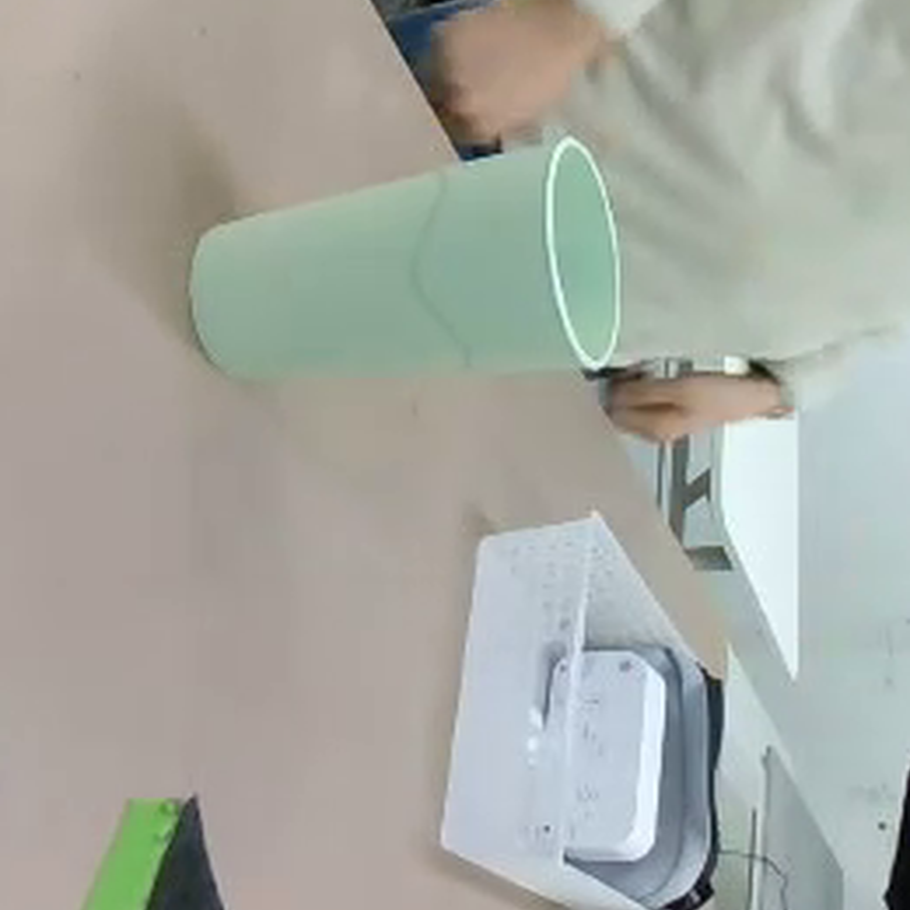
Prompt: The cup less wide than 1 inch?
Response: No.

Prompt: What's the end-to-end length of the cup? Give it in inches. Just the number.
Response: 6.8

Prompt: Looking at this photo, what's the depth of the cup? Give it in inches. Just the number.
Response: 18.0

